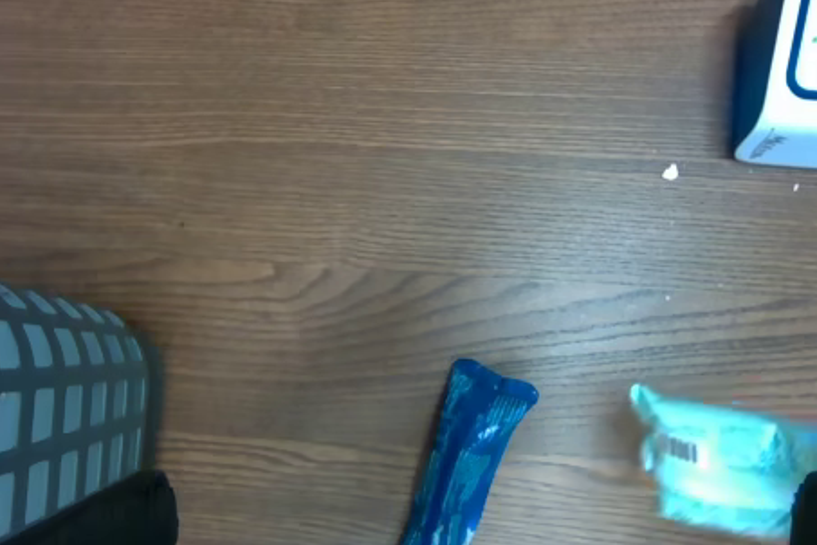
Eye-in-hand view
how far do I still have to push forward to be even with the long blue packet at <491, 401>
238 mm
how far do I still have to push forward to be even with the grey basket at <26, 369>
145 mm
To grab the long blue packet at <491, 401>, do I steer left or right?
right
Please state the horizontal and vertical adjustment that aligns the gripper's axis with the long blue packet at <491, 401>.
10 mm to the right / 152 mm down
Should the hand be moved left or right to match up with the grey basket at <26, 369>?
left
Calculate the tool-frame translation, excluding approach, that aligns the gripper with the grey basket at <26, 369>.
199 mm to the left / 69 mm down
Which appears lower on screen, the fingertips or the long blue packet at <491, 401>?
the fingertips
